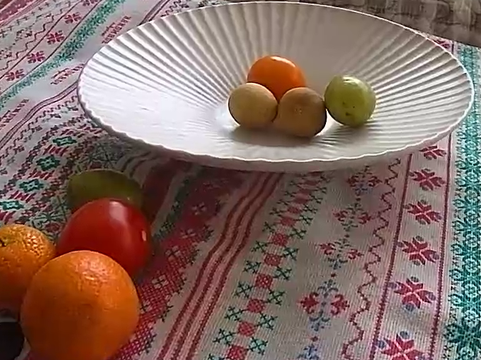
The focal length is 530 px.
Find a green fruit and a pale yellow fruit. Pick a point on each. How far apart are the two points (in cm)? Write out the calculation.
Green fruit: at (350, 102), depth ≈ 25.7 cm
Pale yellow fruit: at (251, 106), depth ≈ 27.3 cm
Difference in the image plane ≈ 5.0 cm
Depth difference = 27.3 − 25.7 = 1.6 cm
Distance = √(difference in the image plane² + depth difference²) = √(5.0² + 1.6²) = 5.2 cm
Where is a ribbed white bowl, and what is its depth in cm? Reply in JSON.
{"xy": [160, 83], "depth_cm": 29.0}
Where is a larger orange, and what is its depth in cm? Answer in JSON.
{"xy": [80, 302], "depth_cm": 15.5}
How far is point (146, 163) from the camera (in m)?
0.254
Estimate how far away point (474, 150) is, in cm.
28.2
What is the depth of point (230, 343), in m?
0.185
